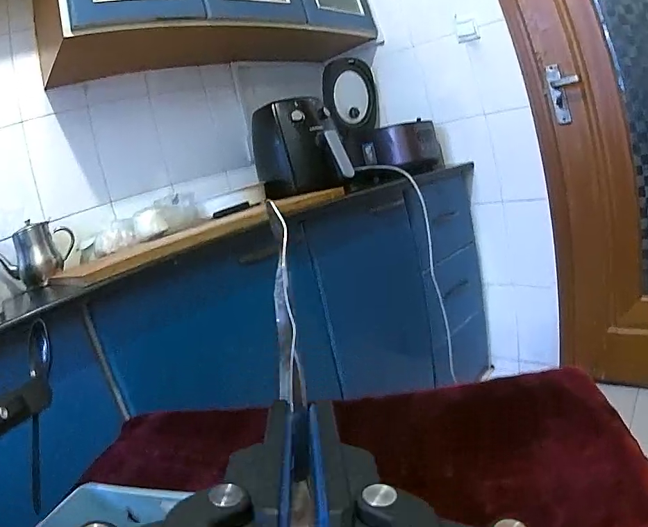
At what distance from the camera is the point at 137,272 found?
0.616 metres

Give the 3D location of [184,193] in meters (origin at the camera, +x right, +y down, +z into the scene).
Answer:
(-0.418, -0.217, 1.230)

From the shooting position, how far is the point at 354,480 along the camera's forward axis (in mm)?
83

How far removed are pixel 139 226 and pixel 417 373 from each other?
0.851 m

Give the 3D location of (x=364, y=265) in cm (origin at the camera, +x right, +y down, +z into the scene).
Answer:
(9.7, 0.4, 102.2)

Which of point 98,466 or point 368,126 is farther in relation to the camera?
point 368,126

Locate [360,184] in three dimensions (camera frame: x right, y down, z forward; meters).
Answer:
(0.097, -0.212, 1.127)

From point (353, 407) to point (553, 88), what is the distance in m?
1.138

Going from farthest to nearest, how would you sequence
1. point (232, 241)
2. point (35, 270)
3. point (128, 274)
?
point (35, 270)
point (232, 241)
point (128, 274)

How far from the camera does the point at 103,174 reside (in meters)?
1.055

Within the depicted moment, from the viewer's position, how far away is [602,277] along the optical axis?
113.3 centimetres

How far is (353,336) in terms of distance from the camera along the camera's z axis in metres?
0.988

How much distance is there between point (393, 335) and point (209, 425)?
69.9 cm

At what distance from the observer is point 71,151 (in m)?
0.986

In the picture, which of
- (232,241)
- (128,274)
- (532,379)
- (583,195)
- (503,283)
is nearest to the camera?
(532,379)

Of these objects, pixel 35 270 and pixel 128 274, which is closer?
pixel 128 274

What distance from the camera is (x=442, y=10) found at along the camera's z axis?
123.6 centimetres

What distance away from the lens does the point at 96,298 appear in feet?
1.932

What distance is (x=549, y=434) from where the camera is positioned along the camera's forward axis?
0.318 m

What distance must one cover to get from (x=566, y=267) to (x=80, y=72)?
60.86 inches

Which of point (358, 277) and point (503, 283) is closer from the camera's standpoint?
point (358, 277)

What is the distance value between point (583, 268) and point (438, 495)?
1.160m

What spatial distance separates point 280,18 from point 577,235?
1.101 meters
